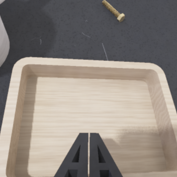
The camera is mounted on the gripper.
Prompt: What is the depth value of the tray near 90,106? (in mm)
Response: 124 mm.

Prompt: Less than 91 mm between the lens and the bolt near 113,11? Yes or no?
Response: No.

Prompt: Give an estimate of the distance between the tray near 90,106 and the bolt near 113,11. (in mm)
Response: 112 mm.

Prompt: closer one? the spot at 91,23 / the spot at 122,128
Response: The spot at 122,128.

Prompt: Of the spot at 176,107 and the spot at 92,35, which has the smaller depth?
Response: The spot at 176,107.

